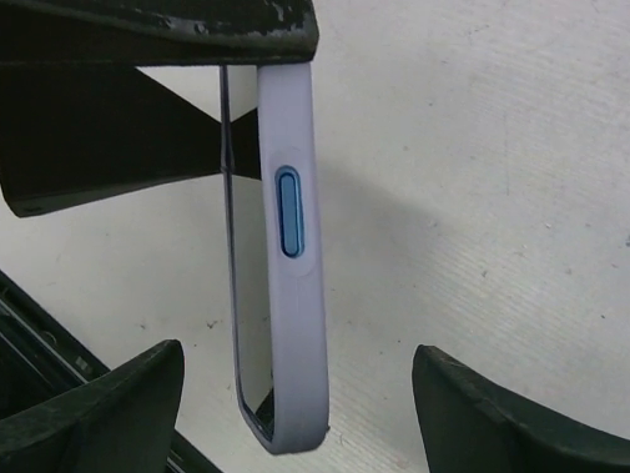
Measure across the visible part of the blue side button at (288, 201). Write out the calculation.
Real span ≈ 1.9 cm
Endpoints: (286, 166), (293, 257)
Span in the image = sqrt((293 - 286)^2 + (257 - 166)^2) = 91 px
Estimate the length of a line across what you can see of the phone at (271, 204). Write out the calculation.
Real span ≈ 8.0 cm
Endpoints: (263, 66), (286, 451)
Span in the image = sqrt((286 - 263)^2 + (451 - 66)^2) = 386 px
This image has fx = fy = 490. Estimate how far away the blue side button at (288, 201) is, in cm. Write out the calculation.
Depth = focal length * real span / span in the image = 490 * 1.9 / 91 = 10.2 cm
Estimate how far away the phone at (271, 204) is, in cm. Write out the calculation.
Depth = focal length * real span / span in the image = 490 * 8.0 / 386 = 10.2 cm
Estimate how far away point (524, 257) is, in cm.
25.0
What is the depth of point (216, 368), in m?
0.297
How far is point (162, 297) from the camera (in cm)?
31.8
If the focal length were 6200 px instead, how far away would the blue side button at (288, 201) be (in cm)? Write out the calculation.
Depth = focal length * real span / span in the image = 6200 * 1.9 / 91 = 129.5 cm
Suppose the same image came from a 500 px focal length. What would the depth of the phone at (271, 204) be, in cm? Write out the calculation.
Depth = focal length * real span / span in the image = 500 * 8.0 / 386 = 10.4 cm
